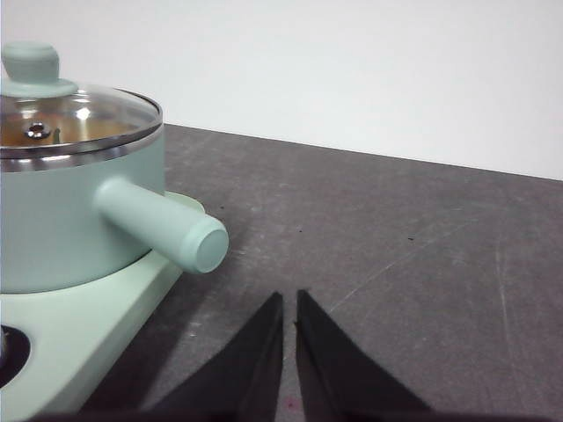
the pot handle located at (180, 232) aperture needed: 1in
camera range to the pot handle located at (180, 232): 8in
